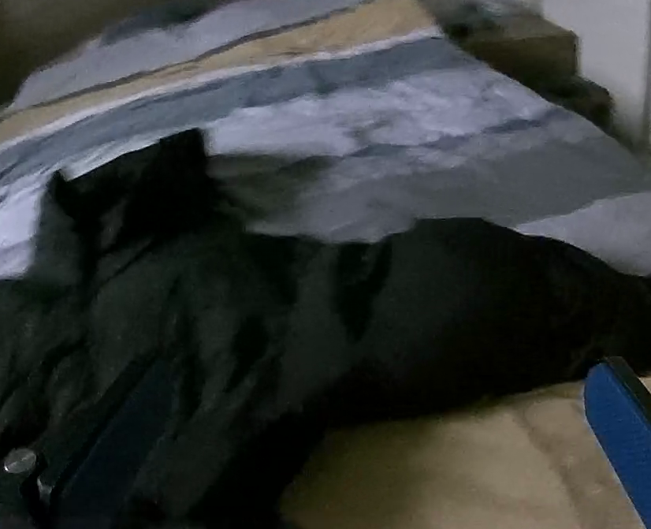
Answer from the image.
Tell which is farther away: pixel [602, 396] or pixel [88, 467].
Pixel [602, 396]
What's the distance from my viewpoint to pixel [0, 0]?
141.2 centimetres
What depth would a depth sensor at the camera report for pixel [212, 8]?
154.6 centimetres
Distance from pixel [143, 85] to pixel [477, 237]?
122.6 centimetres
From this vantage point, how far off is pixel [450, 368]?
33.1 centimetres
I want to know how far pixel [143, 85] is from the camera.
129.2 centimetres
